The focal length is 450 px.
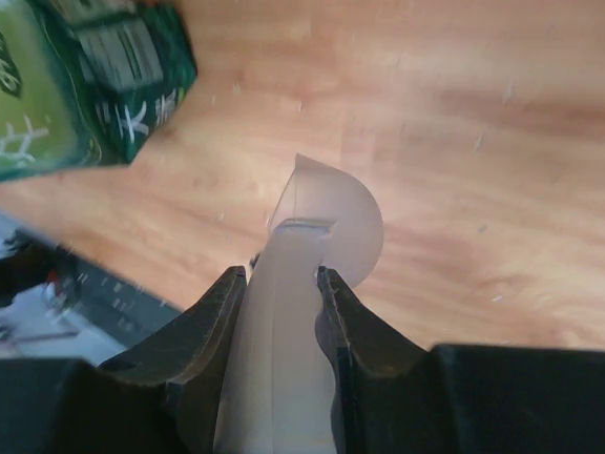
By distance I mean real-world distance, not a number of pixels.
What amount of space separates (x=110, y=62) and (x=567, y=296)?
34.9 cm

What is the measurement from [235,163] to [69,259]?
1.340ft

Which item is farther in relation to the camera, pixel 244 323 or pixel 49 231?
pixel 49 231

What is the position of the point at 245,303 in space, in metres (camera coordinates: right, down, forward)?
(-0.016, 0.021, 0.123)

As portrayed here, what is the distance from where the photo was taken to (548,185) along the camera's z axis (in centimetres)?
24.9

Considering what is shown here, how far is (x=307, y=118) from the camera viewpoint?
328 millimetres

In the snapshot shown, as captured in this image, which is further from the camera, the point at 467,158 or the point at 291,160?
the point at 291,160

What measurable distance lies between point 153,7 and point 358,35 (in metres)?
0.184

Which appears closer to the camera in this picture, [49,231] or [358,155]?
[358,155]

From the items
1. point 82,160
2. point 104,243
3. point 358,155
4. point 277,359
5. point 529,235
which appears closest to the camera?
point 277,359

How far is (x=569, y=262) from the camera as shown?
0.837 ft

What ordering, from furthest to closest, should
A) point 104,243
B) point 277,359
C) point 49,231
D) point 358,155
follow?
1. point 49,231
2. point 104,243
3. point 358,155
4. point 277,359

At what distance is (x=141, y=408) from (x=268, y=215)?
0.337 metres

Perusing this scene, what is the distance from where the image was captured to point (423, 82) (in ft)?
0.891

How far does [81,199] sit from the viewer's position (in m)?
0.579

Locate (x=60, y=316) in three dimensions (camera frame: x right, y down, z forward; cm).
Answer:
(-40.9, 15.2, 73.8)

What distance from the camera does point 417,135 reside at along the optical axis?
0.931 feet

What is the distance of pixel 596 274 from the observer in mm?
249

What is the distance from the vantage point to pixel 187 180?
43.3 centimetres

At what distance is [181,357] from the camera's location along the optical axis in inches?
2.99

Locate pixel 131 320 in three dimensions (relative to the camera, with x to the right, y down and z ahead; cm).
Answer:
(-22.6, 12.3, 58.5)

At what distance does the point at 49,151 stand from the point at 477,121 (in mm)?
278

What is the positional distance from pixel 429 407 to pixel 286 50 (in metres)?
0.315
